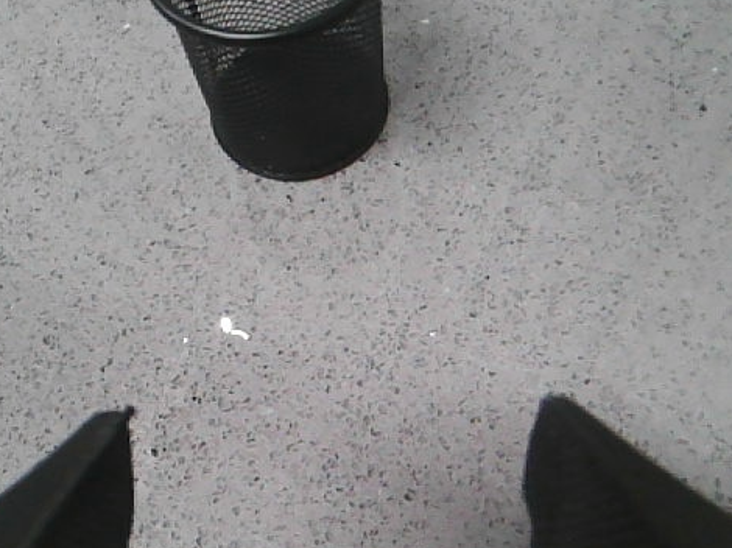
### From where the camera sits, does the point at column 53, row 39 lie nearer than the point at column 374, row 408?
No.

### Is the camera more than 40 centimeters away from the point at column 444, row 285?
No.

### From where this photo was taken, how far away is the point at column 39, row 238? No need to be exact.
33 centimeters.

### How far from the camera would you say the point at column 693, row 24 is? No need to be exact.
35 centimeters.

